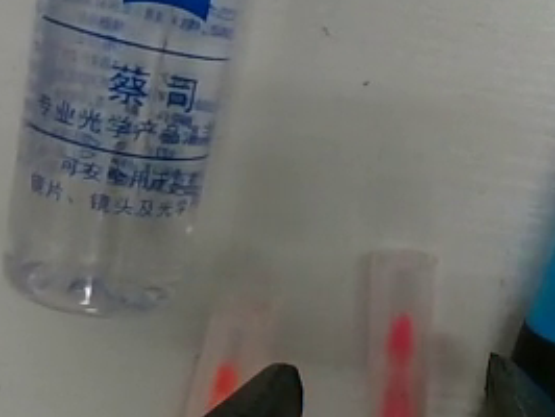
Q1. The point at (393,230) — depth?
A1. 162 mm

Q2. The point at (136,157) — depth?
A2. 142 mm

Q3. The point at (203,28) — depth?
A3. 139 mm

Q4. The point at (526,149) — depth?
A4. 153 mm

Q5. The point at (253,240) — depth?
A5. 169 mm

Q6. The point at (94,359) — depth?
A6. 183 mm

